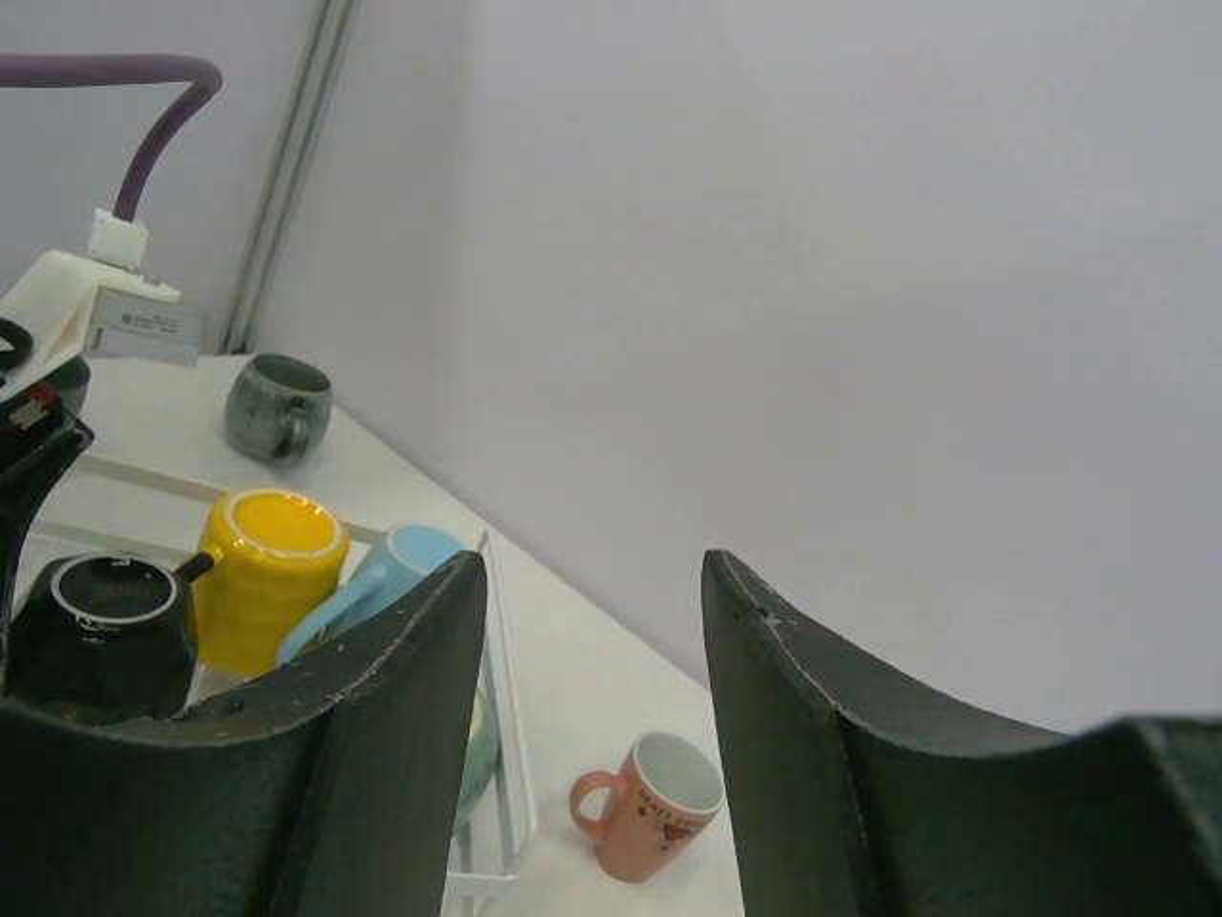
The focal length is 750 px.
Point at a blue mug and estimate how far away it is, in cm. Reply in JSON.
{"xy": [409, 553], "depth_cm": 45.3}
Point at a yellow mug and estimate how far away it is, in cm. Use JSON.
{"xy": [273, 549], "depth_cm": 42.7}
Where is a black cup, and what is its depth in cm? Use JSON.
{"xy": [104, 629], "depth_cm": 30.1}
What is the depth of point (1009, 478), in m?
0.616
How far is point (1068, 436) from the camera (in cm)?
59.2
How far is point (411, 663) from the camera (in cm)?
9.1
